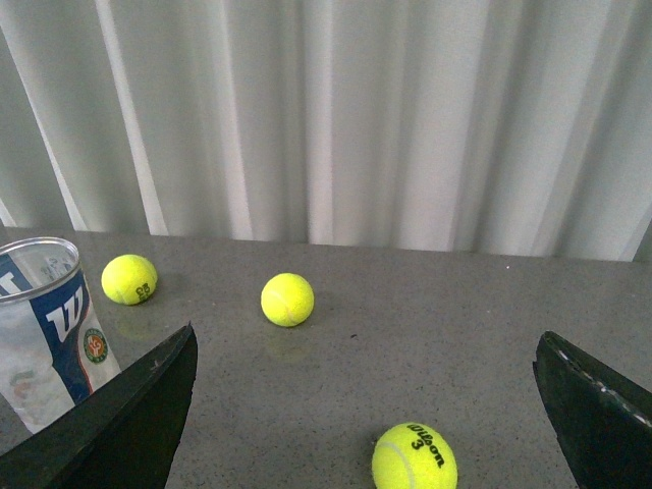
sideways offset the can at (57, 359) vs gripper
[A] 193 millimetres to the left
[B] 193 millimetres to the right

[A] 193 millimetres to the left

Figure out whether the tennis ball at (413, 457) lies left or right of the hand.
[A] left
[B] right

[B] right

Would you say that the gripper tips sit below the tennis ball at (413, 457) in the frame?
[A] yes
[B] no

[B] no

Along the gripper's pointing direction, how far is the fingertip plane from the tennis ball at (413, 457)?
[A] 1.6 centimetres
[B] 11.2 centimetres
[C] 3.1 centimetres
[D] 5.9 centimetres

[B] 11.2 centimetres

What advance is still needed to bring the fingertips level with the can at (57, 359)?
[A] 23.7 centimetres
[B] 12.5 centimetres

[B] 12.5 centimetres

